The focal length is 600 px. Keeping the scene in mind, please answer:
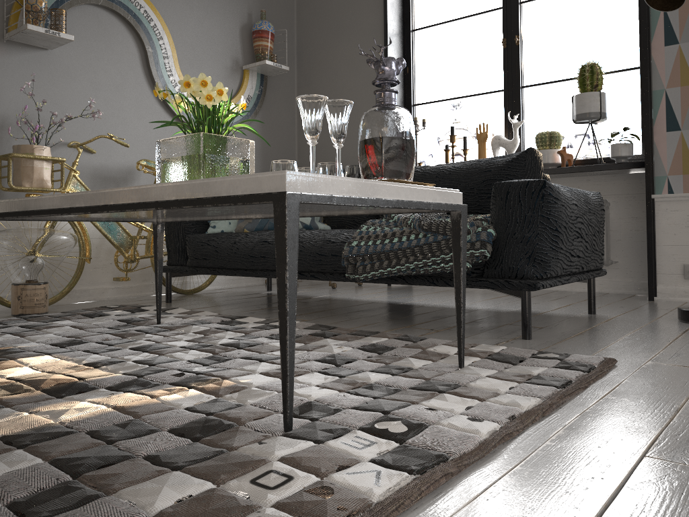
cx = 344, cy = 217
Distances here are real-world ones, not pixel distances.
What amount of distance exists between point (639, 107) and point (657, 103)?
105 feet

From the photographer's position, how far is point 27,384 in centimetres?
148

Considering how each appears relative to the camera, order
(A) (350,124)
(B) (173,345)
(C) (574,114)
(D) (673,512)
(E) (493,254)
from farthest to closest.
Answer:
(A) (350,124)
(C) (574,114)
(E) (493,254)
(B) (173,345)
(D) (673,512)

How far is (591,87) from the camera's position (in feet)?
11.8

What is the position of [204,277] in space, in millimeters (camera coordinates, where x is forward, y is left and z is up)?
(4314, 1017, -429)

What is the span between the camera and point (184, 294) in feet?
12.9

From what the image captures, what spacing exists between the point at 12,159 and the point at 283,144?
7.35 ft

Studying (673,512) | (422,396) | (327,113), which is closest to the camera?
(673,512)

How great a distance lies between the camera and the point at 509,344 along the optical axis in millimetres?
2080

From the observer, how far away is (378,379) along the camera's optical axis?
152 cm

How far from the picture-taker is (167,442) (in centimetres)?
105

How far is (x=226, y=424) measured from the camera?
1142 mm

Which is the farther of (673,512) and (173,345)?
(173,345)

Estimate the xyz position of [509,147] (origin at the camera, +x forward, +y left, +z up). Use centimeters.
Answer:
(399, -111, 47)

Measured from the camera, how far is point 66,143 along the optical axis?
3.54 metres

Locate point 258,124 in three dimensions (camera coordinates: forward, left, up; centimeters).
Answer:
(478, 69, 75)

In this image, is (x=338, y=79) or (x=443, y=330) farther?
(x=338, y=79)

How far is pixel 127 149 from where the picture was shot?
386 cm

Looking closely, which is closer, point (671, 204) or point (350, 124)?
point (671, 204)

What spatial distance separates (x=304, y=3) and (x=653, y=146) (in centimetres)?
306

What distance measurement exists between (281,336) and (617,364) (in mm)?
1126

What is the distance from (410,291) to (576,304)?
3.85 feet

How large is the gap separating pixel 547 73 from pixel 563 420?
3674 centimetres
